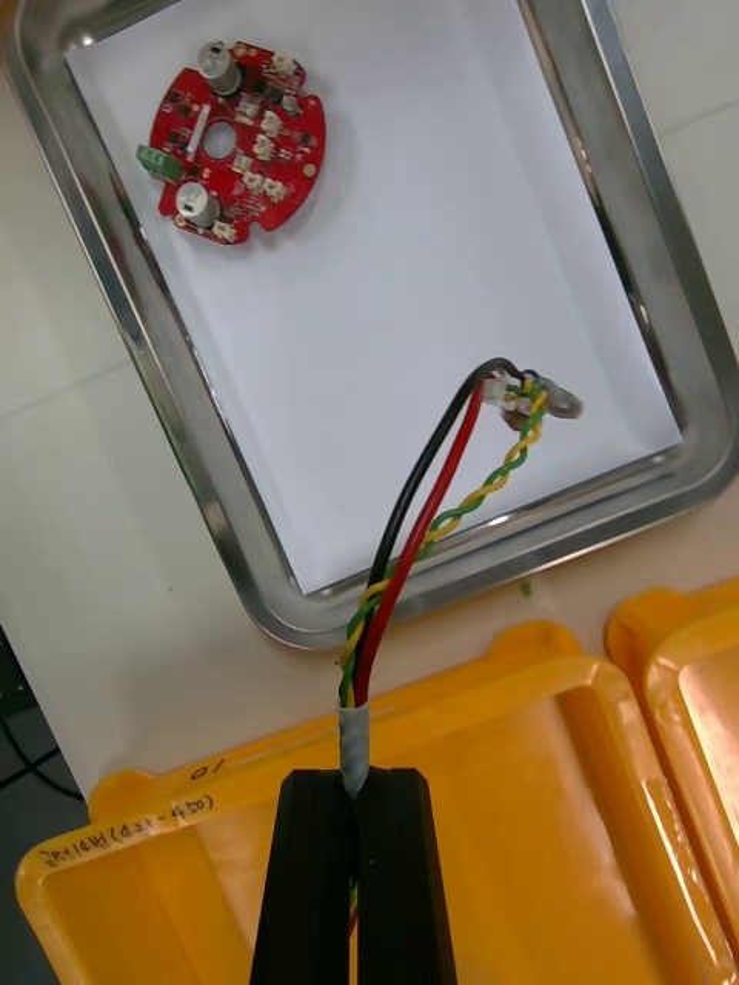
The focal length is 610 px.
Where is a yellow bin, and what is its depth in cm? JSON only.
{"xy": [555, 822], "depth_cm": 33.9}
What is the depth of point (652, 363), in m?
0.303
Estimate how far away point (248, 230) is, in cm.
29.4
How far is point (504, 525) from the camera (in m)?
0.314
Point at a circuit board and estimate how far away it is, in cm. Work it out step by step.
Pixel: (265, 148)
Opposite edges: (195, 234), (279, 54)
Size in the image = √((279 - 195)² + (234 - 54)²) = 199 px
True size ≈ 9.0 cm
Distance = focal length · true size / size in the image = 610 · 9.0 / 199 = 27.6 cm
